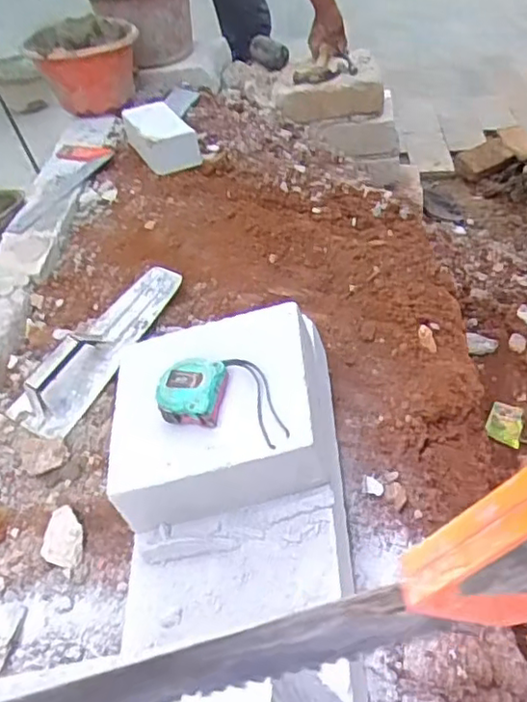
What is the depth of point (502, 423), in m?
1.594
